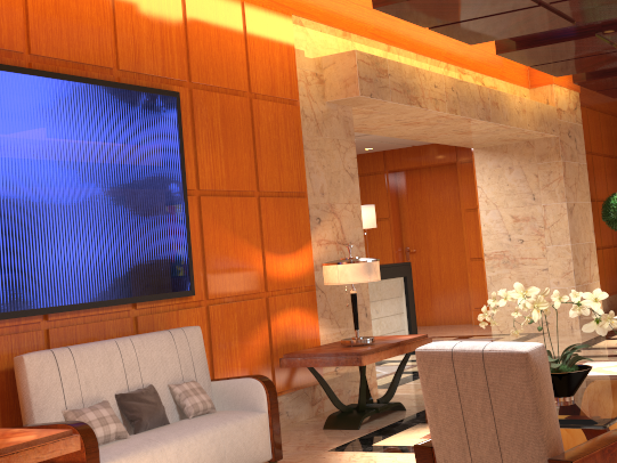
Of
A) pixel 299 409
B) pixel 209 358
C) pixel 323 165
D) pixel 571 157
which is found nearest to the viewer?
pixel 209 358

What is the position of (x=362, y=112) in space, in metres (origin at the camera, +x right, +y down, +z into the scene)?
(0.54, -1.20, 10.13)

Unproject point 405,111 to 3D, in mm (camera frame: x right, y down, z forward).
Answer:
(996, -1237, 10332)

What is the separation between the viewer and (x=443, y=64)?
1180 cm

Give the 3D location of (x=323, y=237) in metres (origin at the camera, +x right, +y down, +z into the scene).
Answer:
(0.13, 0.05, 8.98)

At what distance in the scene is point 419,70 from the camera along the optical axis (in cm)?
1028

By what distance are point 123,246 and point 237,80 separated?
2.01 meters

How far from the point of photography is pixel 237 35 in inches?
315

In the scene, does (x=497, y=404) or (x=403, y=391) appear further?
(x=403, y=391)

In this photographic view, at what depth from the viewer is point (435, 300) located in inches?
678

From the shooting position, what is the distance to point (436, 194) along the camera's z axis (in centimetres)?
1715

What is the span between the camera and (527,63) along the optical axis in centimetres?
1126

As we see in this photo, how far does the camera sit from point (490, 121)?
12.0 m

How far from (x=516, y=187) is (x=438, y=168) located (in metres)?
2.58

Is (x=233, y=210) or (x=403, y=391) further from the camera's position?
(x=403, y=391)

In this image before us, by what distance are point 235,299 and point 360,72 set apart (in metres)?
2.63

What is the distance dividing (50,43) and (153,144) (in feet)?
3.44

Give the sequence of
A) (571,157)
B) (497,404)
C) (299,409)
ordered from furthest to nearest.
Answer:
(571,157) → (299,409) → (497,404)

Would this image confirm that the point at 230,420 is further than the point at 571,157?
No

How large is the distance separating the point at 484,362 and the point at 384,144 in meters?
11.8

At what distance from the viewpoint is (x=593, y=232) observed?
50.7 feet

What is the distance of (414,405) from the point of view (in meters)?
8.70

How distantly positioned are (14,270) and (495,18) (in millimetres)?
5020
